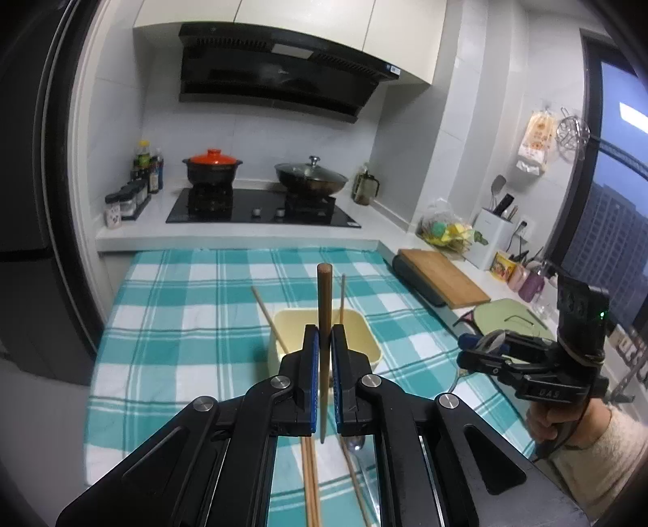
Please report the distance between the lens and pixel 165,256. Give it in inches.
About 25.4 in

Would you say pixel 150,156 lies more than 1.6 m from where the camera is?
Nope

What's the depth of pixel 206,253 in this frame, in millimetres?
About 706 mm

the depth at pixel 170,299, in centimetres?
About 51.9 cm

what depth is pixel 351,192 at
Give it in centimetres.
About 143.8 cm

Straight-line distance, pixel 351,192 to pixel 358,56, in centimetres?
About 82.4 cm

